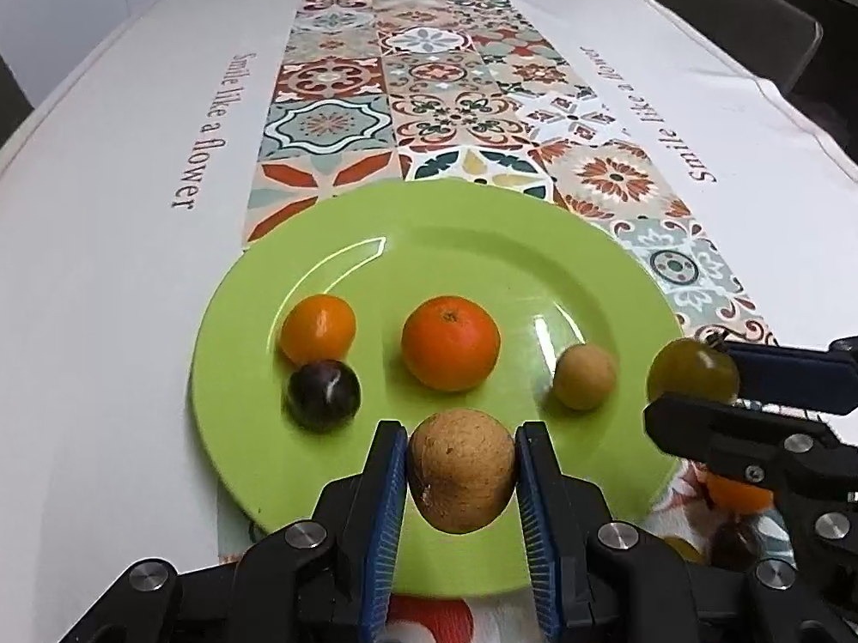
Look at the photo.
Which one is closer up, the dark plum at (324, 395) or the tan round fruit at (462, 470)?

the tan round fruit

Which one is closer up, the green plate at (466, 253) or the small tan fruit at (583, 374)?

the small tan fruit

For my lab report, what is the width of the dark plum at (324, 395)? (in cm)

3.0 centimetres

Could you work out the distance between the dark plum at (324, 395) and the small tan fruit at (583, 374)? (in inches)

4.0 inches

